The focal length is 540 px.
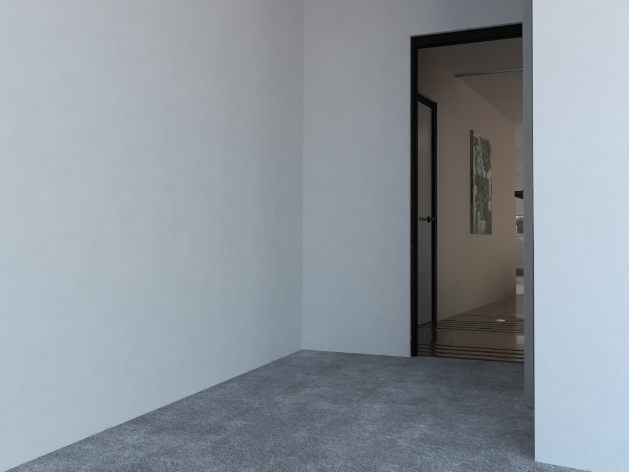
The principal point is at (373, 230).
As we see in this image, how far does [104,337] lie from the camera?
6.88ft

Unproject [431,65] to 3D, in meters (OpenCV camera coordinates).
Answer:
(0.54, -1.55, 5.08)

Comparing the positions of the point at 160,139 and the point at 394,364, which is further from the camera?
the point at 394,364

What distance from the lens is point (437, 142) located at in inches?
204

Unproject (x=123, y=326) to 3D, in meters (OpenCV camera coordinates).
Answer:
(-1.02, 0.39, 2.19)

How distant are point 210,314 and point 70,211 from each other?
0.97 m

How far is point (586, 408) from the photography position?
1.74 meters

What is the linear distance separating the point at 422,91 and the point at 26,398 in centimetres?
392

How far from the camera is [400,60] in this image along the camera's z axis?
3556mm

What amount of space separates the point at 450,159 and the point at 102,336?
4043 mm

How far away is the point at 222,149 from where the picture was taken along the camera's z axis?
285 cm

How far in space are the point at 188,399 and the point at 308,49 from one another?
244 centimetres

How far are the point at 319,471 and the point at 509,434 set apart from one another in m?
0.77

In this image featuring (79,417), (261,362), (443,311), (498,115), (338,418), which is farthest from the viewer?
(498,115)

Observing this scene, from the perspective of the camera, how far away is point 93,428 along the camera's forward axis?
6.71ft

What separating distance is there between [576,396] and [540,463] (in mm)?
259

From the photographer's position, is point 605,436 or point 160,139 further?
point 160,139

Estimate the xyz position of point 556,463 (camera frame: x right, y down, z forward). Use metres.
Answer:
(0.60, 0.77, 1.78)

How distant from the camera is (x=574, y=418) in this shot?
5.77 feet

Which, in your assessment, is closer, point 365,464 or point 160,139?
point 365,464

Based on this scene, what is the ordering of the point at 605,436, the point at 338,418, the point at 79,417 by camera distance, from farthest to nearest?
the point at 338,418, the point at 79,417, the point at 605,436

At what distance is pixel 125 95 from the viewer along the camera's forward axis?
221cm

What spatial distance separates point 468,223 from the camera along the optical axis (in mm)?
6002
